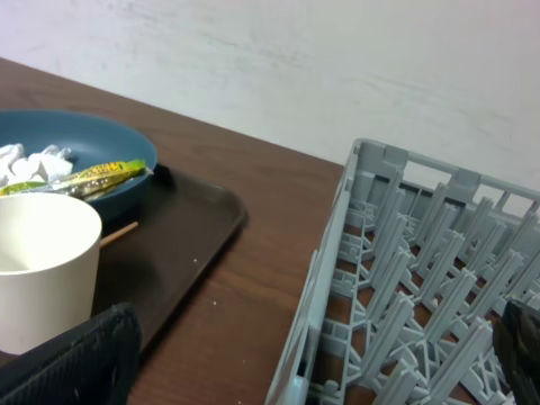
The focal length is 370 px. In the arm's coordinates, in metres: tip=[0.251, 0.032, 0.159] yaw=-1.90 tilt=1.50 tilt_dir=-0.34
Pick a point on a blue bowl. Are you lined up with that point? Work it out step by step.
Blue bowl: pixel (104, 142)
Spot straight below the gripper: below the picture
Offset right in the picture ~ -0.227 m
Offset up in the picture ~ 0.341 m
Picture right, in the arm's axes = (cos(yaw), sin(yaw)) = (cos(-1.90), sin(-1.90)) = (-0.323, -0.946)
Picture up, in the arm's axes = (-sin(yaw), cos(yaw)) = (0.946, -0.323)
Move = offset right * picture right + offset up * picture up = -0.227 * (-0.323, -0.946) + 0.341 * (0.946, -0.323) = (0.396, 0.105) m
Goal = tip + move = (0.251, 0.032) + (0.396, 0.105) = (0.647, 0.137) m
Length of the move = sqrt(0.396**2 + 0.105**2) = 0.410 m
Lined up (within 0.02 m)? 0.410 >= 0.02, so no
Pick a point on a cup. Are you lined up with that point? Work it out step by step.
Cup: pixel (26, 234)
Spot straight below the gripper: below the picture
Offset right in the picture ~ -0.171 m
Offset up in the picture ~ 0.130 m
Picture right, in the arm's axes = (cos(yaw), sin(yaw)) = (cos(-1.90), sin(-1.90)) = (-0.323, -0.946)
Picture up, in the arm's axes = (-sin(yaw), cos(yaw)) = (0.946, -0.323)
Move = offset right * picture right + offset up * picture up = -0.171 * (-0.323, -0.946) + 0.130 * (0.946, -0.323) = (0.178, 0.120) m
Goal = tip + move = (0.251, 0.032) + (0.178, 0.120) = (0.429, 0.152) m
Length of the move = sqrt(0.178**2 + 0.120**2) = 0.215 m
Lined up (within 0.02 m)? 0.215 >= 0.02, so no
